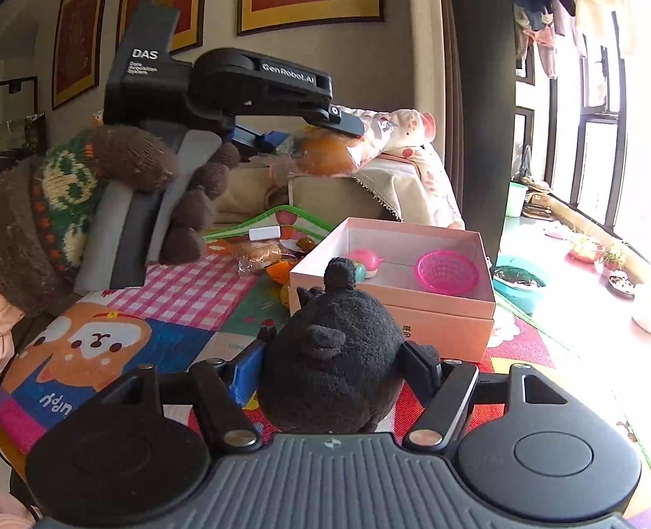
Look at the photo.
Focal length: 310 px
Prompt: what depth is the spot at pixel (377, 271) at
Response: Looks like 44.6 cm.

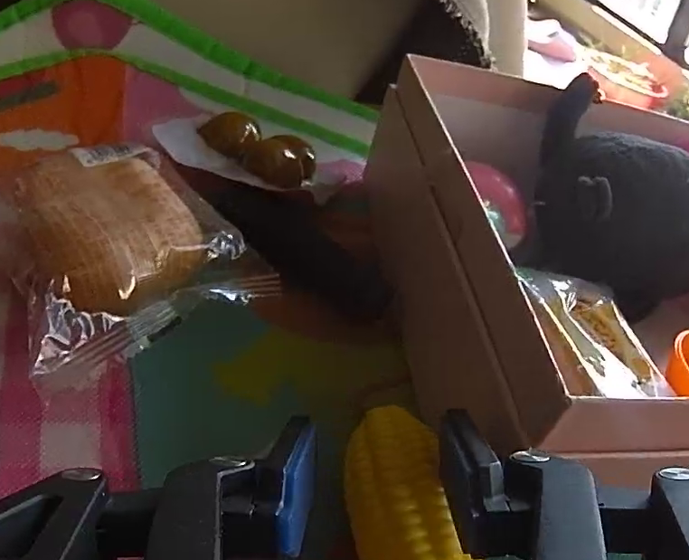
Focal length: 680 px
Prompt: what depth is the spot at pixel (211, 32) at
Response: Looks like 37.1 cm.

